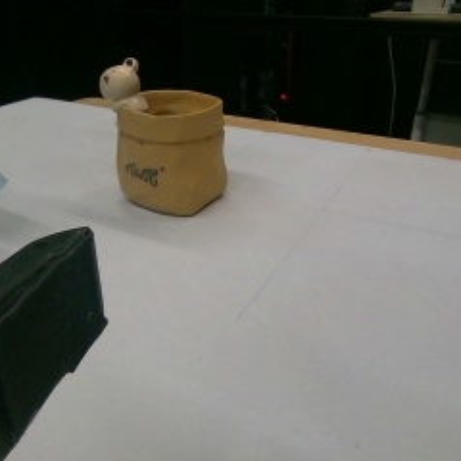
- Could you tell me the width of the pot at <169, 154>?
- around 3.0 inches
